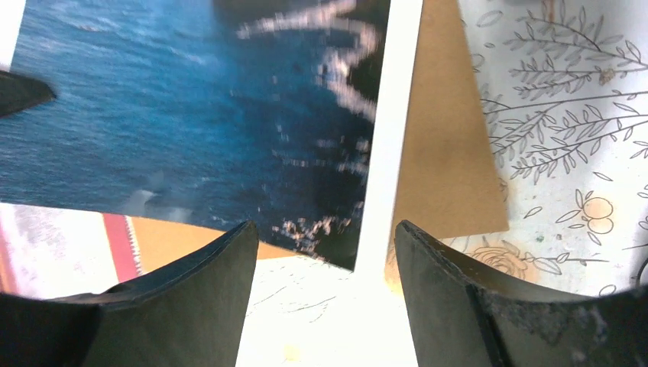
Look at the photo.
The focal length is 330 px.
Input: How far into the scene is pixel x=611, y=238, counting from the camera? I need it in inches. Answer in JSON.
Output: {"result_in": 5.6}
Input: How far from the camera would you say pixel x=43, y=244 is? I need it in inches. Answer in JSON.
Output: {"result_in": 16.2}
Input: Let me know the depth of pixel x=439, y=161. I need it in inches. Answer in JSON.
Output: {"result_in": 6.7}
Input: Please compute the straight-line distance between pixel x=611, y=238 and pixel x=21, y=253. I need it in inches. Answer in JSON.
Output: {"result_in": 24.7}
Input: nearer the camera? pixel x=563, y=101 or pixel x=284, y=209
Answer in JSON.
Output: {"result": "pixel x=563, y=101"}
Input: Which is closer to the camera if you compare pixel x=456, y=344 and pixel x=21, y=253? Answer in JSON.
Output: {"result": "pixel x=456, y=344"}
Input: Report the point-to-point distance between pixel x=439, y=161 and pixel x=284, y=209. I need it in inches. Answer in JSON.
Output: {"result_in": 4.0}
